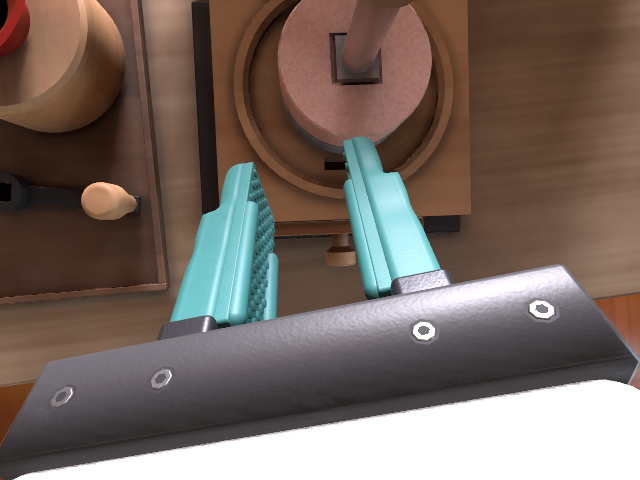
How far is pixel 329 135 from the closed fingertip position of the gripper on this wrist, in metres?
0.062

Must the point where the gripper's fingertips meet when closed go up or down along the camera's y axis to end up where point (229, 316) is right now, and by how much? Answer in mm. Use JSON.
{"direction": "down", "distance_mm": 39}

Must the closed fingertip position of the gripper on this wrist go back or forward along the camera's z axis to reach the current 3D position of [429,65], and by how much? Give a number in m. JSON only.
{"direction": "forward", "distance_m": 0.048}

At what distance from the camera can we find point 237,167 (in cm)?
14.1

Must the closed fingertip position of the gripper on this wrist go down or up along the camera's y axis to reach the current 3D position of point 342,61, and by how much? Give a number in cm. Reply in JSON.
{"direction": "up", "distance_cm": 6.6}

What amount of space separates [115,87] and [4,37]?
0.107m

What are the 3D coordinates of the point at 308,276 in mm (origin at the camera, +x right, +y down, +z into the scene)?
(-10, 32, 346)

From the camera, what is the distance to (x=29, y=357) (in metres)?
0.334

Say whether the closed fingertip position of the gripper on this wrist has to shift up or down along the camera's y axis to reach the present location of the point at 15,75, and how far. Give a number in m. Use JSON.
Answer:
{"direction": "up", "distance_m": 0.084}

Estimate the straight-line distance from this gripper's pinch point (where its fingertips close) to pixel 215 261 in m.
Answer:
0.061

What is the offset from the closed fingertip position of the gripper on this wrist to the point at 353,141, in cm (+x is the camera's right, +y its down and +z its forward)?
(1.7, -1.2, -1.4)

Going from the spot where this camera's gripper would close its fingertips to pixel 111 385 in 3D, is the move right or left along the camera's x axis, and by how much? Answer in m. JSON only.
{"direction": "left", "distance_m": 0.030}

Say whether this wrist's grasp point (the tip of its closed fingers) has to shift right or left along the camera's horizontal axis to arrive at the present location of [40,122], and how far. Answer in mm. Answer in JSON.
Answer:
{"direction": "left", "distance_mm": 198}

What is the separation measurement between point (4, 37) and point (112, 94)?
107 mm

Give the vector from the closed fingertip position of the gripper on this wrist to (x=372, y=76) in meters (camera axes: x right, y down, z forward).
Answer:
(0.031, -0.059, 0.045)

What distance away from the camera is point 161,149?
1.091ft

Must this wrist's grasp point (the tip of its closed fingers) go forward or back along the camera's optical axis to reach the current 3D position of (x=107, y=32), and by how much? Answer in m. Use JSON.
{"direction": "forward", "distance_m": 0.136}

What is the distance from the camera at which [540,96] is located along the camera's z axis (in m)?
0.352

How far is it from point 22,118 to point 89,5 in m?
0.090

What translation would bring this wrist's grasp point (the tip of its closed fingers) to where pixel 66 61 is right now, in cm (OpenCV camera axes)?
(-15.9, -9.4, 10.4)
